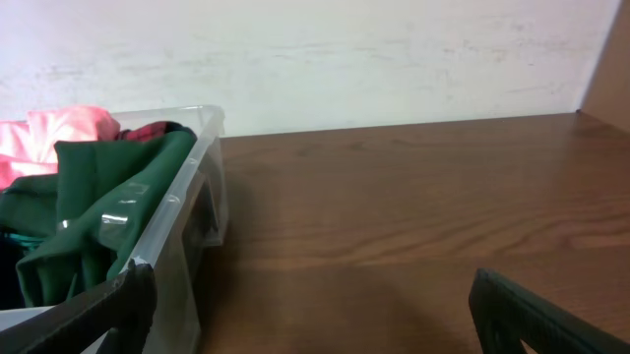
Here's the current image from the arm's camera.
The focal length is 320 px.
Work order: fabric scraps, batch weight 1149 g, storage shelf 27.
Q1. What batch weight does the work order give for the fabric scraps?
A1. The work order gives a batch weight of 1149 g.

Q2. Which of the two, the container near (173, 221) or the surface at (220, 76), is further from the camera?
A2. The surface at (220, 76).

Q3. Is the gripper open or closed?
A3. It is open.

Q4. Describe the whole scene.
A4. A clear plastic container holding pieces of fabric, including pink and dark green ones, sits on the left of a brown wood-grain surface. The rest of the surface is bare, with a whitish wall behind it. Two dark gripper fingers reach in from the bottom corners.

Q5. Figure out the depth difference between the surface at (462, 44) and the closer surface at (49, 175)
A5. Approx. 30.8cm.

Q6. What depth does the camera see the surface at (42, 83) at?
A6. Approx. 56.4cm.

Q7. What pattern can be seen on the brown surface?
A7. The brown surface has a wood grain pattern with darker and lighter streaks.

